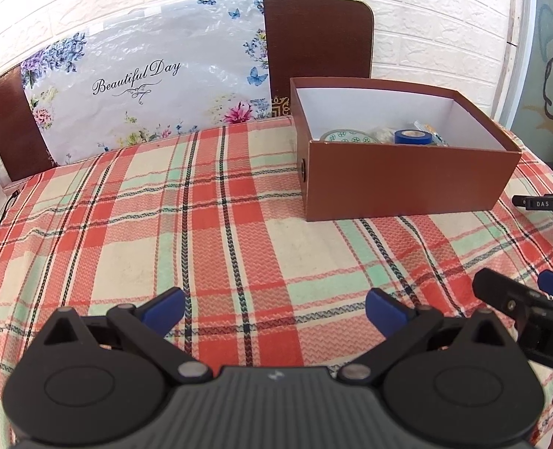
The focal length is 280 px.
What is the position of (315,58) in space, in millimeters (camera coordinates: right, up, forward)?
(71, 298, 430)

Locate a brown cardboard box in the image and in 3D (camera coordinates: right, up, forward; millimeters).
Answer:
(403, 180), at (129, 45, 259)

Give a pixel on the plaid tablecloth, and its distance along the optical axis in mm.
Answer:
[214, 224], 299 mm

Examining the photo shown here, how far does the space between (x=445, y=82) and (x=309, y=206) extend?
0.55 m

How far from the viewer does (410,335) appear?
0.07 m

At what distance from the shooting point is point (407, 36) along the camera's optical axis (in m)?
0.43

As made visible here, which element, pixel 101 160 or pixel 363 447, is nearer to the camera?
pixel 363 447

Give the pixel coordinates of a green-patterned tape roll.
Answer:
[346,136]

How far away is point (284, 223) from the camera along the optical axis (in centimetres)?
30.1

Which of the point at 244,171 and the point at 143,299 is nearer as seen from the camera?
the point at 143,299

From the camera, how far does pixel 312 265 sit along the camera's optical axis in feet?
0.85

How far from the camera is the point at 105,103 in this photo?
0.40m

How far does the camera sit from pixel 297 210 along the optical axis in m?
0.31

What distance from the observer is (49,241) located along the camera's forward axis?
28.8 cm

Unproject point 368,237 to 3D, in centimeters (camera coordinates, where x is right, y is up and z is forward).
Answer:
(9.7, -1.3, 28.4)

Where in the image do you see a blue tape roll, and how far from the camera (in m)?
(413, 136), 0.329 m

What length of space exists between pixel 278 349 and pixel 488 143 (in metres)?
0.38

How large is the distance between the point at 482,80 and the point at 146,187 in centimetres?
82.2

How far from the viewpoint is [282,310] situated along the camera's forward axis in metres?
0.23

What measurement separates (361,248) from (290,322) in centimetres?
10.8

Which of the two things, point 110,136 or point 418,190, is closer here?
point 418,190
